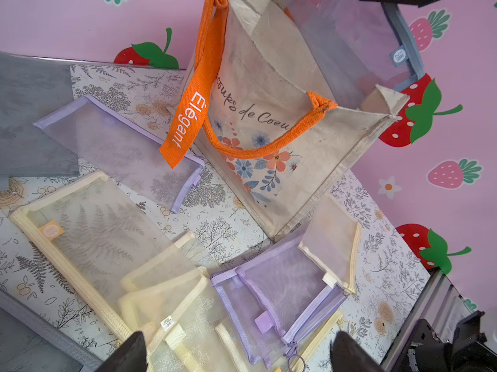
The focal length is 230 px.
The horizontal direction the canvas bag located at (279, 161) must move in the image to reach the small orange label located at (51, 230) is left.
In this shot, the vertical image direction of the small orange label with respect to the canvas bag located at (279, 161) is down.
